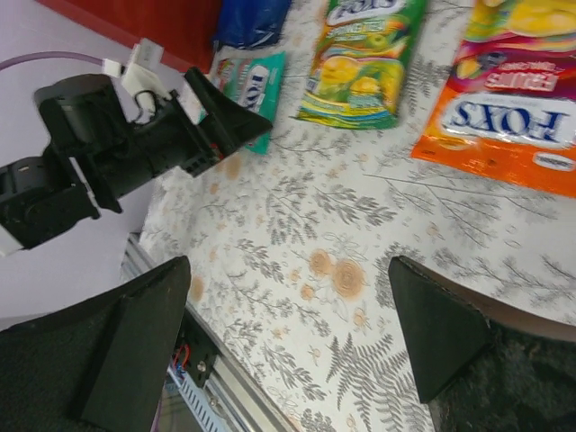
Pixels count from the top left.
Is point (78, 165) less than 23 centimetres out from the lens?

no

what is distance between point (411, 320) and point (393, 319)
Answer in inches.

Somewhere around 8.6 inches.

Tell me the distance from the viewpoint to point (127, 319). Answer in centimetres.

Estimated at 9.3 centimetres.

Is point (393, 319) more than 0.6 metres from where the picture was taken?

no

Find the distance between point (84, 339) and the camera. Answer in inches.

Roughly 2.9 inches from the viewpoint.

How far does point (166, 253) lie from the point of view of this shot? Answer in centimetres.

65.2 centimetres or so.

